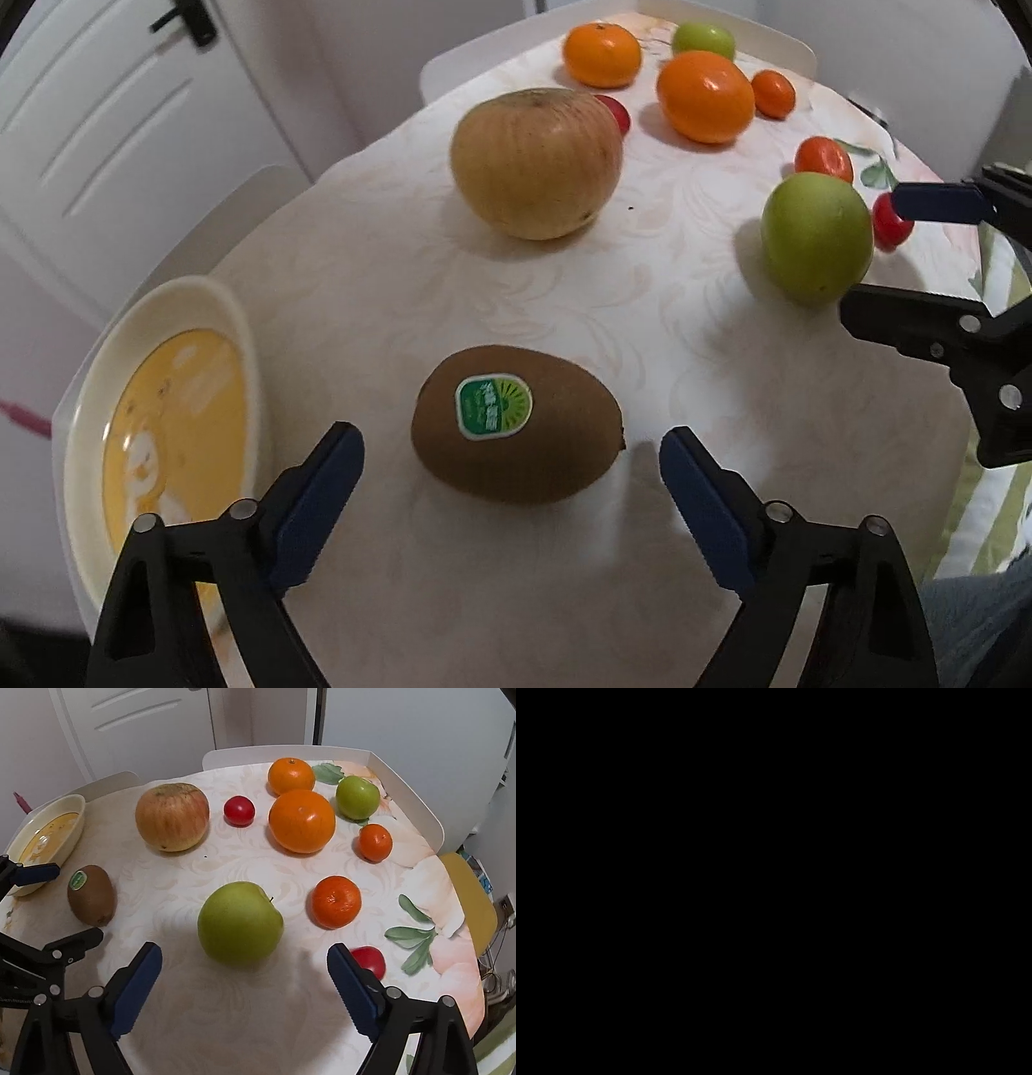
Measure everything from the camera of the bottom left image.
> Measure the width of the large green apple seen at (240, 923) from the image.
Around 2.0 inches.
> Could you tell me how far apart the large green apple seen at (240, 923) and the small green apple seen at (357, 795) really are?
Around 7.3 inches.
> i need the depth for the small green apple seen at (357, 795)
Around 7.8 inches.
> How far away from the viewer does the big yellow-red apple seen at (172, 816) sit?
Around 6.7 inches.
